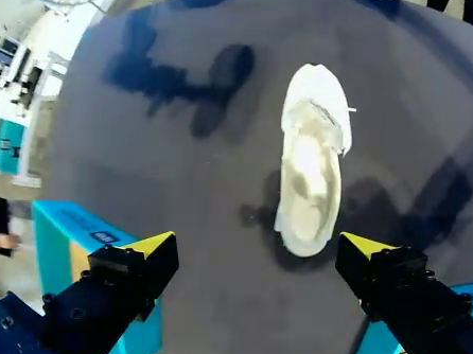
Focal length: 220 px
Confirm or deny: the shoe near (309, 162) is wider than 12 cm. no
